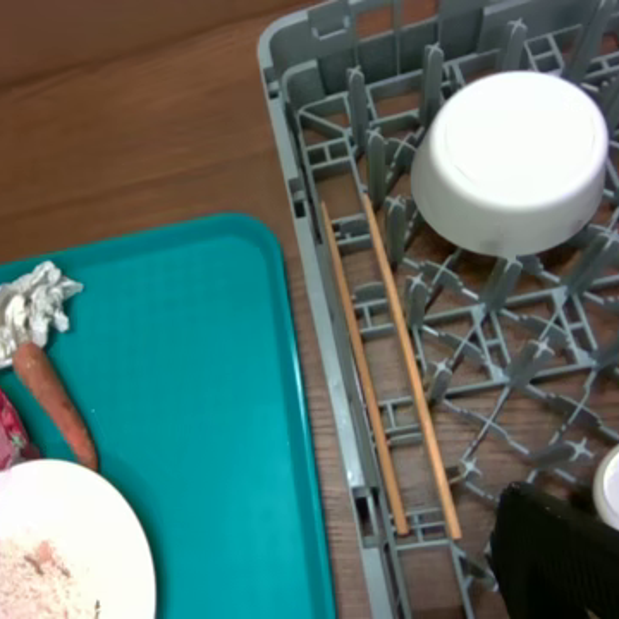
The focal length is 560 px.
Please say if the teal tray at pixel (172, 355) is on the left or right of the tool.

Easy: left.

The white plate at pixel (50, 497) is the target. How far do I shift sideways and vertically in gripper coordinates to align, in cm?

Move the gripper 13.6 centimeters to the left and 23.6 centimeters down.

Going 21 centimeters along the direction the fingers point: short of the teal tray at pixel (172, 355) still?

yes

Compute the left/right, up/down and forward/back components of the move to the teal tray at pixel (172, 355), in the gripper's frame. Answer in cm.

The hand-frame displacement from the fingertips to the teal tray at pixel (172, 355) is 4.6 centimeters to the left, 14.8 centimeters down and 31.7 centimeters forward.

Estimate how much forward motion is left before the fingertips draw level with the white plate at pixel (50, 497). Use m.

0.252 meters more.

